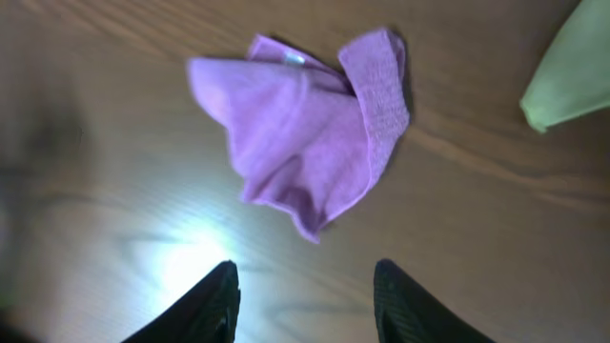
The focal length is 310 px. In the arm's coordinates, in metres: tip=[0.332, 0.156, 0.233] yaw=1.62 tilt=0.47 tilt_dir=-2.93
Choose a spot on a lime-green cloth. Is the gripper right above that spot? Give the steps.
Lime-green cloth: pixel (568, 90)
Spot straight below the gripper: (320, 209)
Gap right in the picture ≈ 0.243 m
Gap up in the picture ≈ 0.124 m
Picture right, in the arm's axes = (cos(yaw), sin(yaw)) = (cos(1.62), sin(1.62)) = (-0.049, 0.999)
Picture up, in the arm's axes = (-sin(yaw), cos(yaw)) = (-0.999, -0.049)
Move = gap right × picture right + gap up × picture up = 0.243 × (-0.049, 0.999) + 0.124 × (-0.999, -0.049) = (-0.136, 0.237) m
New position = tip + move = (0.332, 0.156) + (-0.136, 0.237) = (0.196, 0.393) m
Length of the move = √((-0.136)² + 0.237²) = 0.273 m
Lined up (within 0.02 m)? 0.273 ≥ 0.02, so no
